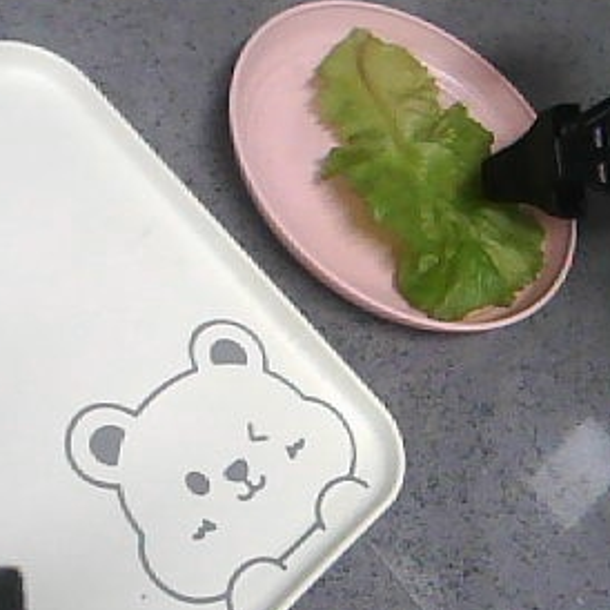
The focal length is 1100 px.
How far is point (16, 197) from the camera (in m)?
0.462
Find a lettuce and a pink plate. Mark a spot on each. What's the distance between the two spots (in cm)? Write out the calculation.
Lettuce: pixel (408, 154), depth ≈ 55.9 cm
Pink plate: pixel (281, 136), depth ≈ 54.3 cm
Difference across the image ≈ 6.4 cm
Depth difference = 55.9 − 54.3 = 1.6 cm
Distance = √(difference across the image² + depth difference²) = √(6.4² + 1.6²) = 6.6 cm
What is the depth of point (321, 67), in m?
0.574
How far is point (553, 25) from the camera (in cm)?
71.2
